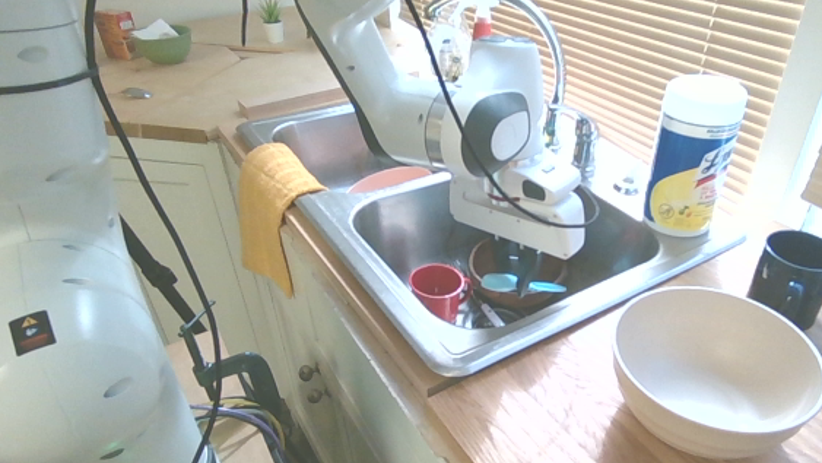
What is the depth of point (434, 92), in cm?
59.4
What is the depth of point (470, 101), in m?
0.567
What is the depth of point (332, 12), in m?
0.452
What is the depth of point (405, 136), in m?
0.606
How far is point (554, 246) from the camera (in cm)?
70.7
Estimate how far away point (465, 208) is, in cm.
78.6
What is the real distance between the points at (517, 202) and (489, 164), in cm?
13.2
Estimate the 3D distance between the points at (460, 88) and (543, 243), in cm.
22.6
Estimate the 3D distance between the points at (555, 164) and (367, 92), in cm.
23.9
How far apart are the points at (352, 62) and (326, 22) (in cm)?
7.6
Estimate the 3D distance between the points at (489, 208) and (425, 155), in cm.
17.1
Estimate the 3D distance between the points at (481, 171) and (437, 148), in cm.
5.1
